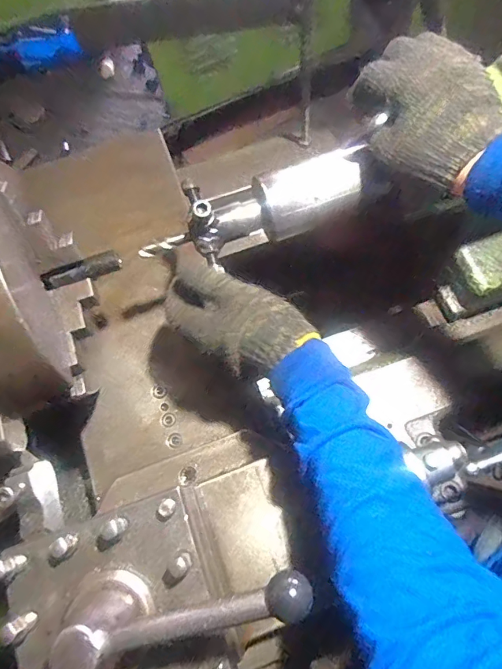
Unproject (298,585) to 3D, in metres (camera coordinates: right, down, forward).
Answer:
(0.025, 0.130, 0.227)

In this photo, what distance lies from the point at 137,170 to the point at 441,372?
3.580 feet

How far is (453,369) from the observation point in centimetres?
132.7

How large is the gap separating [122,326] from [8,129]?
1.24m

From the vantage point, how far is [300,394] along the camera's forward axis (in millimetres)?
347

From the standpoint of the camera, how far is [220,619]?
0.755ft

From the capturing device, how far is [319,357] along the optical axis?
36.4 cm

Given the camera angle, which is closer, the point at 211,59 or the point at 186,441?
the point at 186,441

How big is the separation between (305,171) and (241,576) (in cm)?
38.2

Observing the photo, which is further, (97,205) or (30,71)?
(30,71)

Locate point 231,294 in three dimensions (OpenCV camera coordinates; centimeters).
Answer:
(-1.7, -3.4, 37.7)

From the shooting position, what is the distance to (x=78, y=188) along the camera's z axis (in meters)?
0.60

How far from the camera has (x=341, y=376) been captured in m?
0.36

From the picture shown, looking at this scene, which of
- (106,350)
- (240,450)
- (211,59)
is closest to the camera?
(240,450)

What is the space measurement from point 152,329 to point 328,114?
4.591ft

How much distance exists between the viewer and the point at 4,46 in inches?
53.34

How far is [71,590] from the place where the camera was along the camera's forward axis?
12.11 inches

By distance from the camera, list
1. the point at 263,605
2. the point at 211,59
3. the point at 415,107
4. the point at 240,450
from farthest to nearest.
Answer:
1. the point at 211,59
2. the point at 240,450
3. the point at 415,107
4. the point at 263,605

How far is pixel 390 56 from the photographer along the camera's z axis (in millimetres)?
370

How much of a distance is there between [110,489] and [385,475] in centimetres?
30.0

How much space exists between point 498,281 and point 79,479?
59.2cm

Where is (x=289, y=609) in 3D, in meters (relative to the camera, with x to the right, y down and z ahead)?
(0.020, 0.140, 0.222)

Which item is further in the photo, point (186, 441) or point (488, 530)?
point (488, 530)
